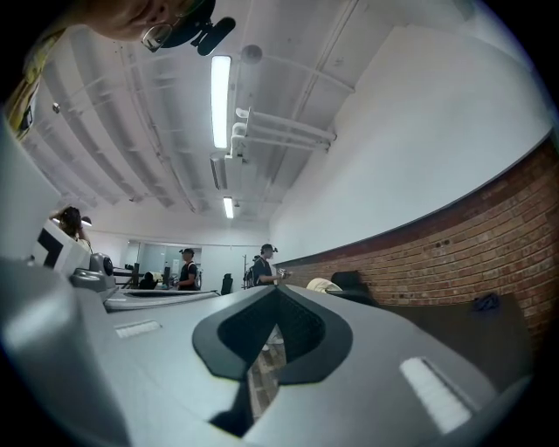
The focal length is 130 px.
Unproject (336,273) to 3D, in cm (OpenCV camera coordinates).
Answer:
(71.1, 64.9, 149.4)

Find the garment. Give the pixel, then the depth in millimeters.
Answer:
(321, 284), 420 millimeters

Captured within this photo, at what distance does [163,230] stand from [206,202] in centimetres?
228.0

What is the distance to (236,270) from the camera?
434.7 cm

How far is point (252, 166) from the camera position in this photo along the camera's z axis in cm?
200.0

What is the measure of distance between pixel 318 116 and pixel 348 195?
1252mm

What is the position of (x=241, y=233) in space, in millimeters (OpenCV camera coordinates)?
(-1426, 460, 4848)

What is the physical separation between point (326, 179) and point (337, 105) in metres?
1.094

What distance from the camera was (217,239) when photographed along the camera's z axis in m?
4.582

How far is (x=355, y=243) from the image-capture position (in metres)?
1.316

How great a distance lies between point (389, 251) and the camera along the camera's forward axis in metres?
1.004

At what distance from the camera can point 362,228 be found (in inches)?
48.07

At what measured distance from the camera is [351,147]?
1329mm

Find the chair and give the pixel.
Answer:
(353, 280)

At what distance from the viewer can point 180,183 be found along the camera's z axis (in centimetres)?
300.2

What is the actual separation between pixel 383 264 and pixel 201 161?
3.597 m

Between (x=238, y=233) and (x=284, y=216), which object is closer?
(x=284, y=216)

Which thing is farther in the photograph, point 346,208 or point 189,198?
point 189,198

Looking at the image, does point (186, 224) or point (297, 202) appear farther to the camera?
point (186, 224)
